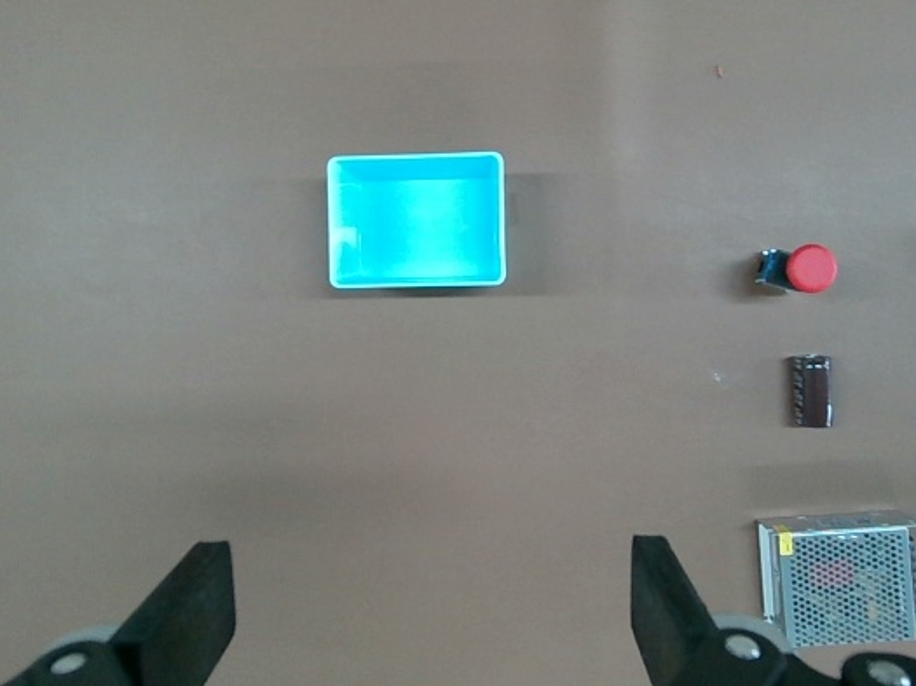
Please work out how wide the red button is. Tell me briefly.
Somewhere near 3.9 cm.

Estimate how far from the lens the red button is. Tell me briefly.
Somewhere near 52.6 cm.

